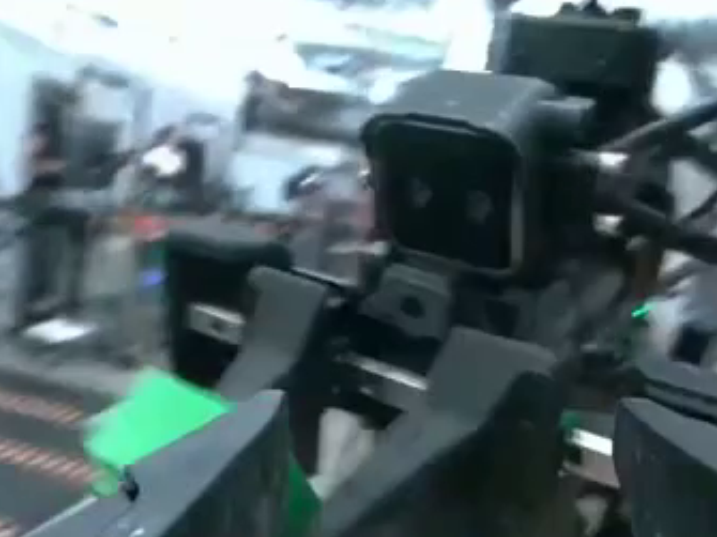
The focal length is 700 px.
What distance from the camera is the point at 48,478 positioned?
271.3cm

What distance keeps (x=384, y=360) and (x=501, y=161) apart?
70 millimetres

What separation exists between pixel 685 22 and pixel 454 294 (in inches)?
201.36

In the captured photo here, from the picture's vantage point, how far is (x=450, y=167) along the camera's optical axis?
0.634 feet

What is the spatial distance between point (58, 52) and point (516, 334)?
5.677 metres

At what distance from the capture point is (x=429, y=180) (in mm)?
199

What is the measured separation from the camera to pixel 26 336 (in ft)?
14.640

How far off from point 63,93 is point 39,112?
0.219 meters

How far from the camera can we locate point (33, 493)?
2.575 m

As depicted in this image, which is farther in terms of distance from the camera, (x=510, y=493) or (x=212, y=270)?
(x=212, y=270)

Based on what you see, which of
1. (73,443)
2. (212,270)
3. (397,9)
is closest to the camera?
(212,270)

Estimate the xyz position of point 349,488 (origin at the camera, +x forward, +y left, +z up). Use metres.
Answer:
(0.147, 0.002, -0.047)

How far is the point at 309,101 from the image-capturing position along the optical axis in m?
5.225

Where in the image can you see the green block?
(168, 431)

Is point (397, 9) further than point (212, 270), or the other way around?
point (397, 9)

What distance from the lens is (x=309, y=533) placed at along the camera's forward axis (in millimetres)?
138

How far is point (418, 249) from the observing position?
213 millimetres

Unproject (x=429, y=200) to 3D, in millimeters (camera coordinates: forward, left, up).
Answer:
(202, -21, 20)
